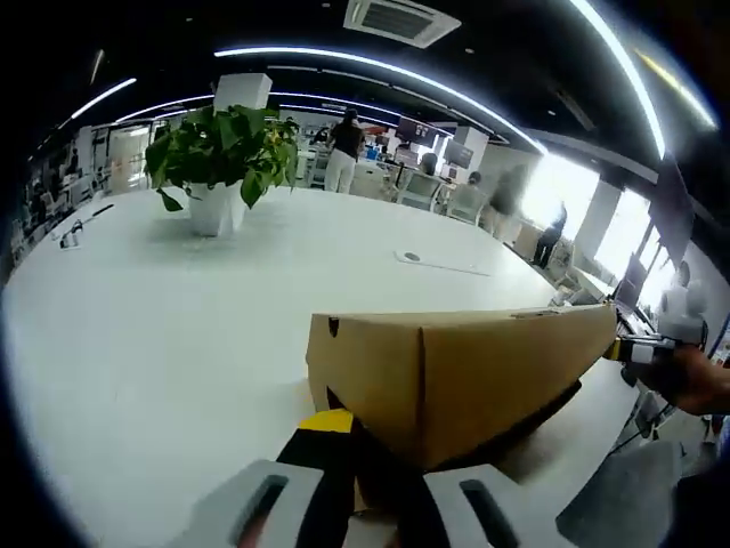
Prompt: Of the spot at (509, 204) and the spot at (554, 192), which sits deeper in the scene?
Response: The spot at (554, 192).

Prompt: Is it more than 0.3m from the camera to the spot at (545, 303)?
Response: Yes.

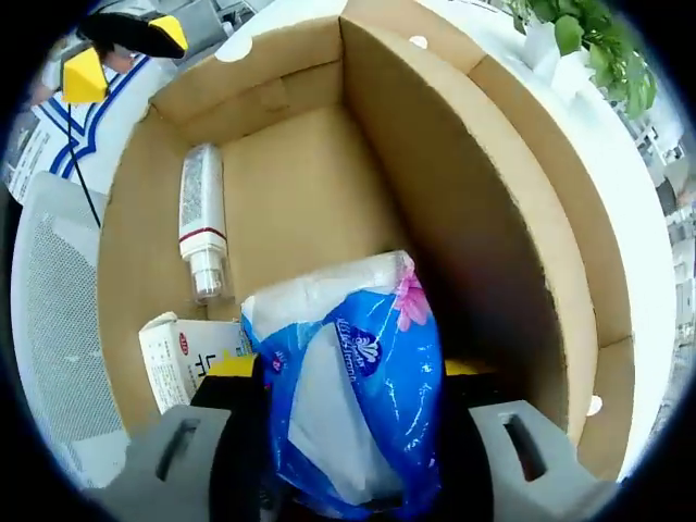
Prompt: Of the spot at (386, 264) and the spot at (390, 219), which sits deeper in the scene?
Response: The spot at (390, 219).

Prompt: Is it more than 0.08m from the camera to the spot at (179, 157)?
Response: Yes.

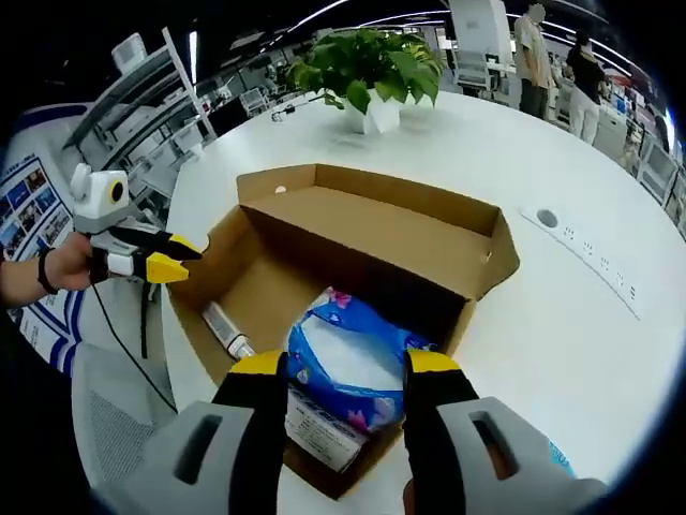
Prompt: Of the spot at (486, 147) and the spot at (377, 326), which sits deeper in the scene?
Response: The spot at (486, 147).

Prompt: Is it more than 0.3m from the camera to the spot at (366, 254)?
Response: No.

